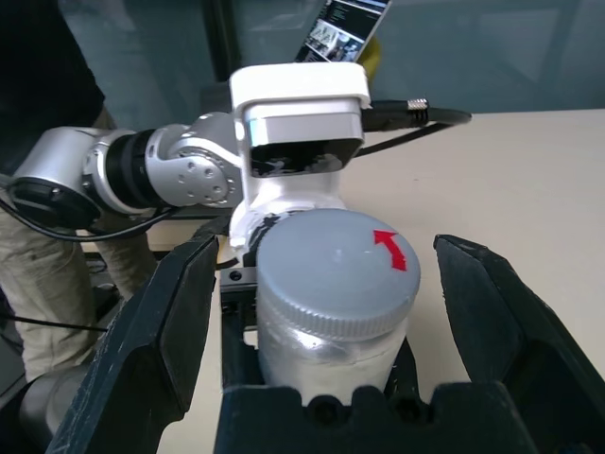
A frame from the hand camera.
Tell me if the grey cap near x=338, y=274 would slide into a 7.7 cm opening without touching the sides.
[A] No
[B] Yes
B
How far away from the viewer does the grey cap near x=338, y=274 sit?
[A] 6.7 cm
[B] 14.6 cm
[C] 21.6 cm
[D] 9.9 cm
D
